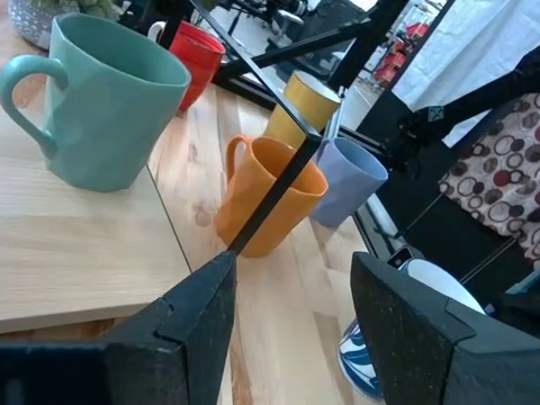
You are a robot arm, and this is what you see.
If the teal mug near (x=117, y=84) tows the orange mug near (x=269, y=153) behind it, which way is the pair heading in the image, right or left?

Left

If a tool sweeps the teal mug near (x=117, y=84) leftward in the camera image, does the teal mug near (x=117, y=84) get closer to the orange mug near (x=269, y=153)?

No

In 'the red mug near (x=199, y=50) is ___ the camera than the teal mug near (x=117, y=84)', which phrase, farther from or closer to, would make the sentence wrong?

Closer to

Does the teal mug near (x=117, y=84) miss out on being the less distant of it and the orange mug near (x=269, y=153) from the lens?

No

